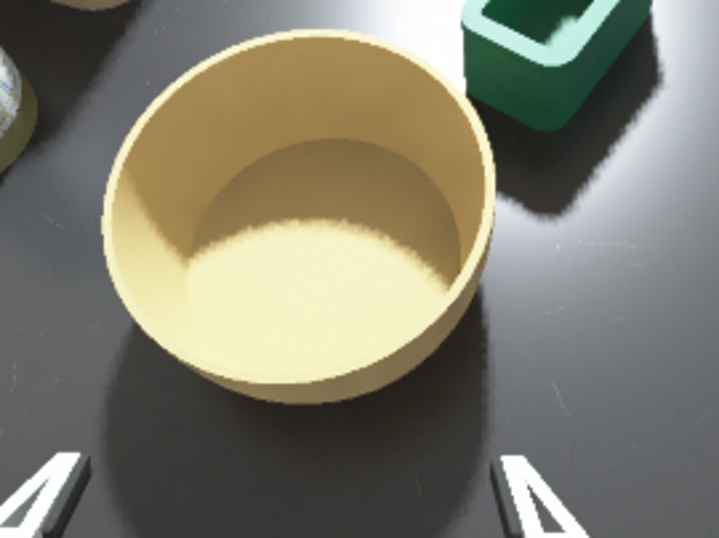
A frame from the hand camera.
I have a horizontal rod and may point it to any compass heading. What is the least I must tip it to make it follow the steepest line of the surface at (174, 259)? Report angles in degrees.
about 69 degrees
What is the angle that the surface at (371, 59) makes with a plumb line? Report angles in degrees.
about 3 degrees
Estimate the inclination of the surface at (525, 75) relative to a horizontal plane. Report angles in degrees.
about 90 degrees
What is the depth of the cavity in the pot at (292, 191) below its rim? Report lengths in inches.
about 2.1 in
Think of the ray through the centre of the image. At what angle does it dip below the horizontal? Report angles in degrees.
about 65 degrees
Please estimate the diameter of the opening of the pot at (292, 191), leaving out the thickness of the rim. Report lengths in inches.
about 4.9 in
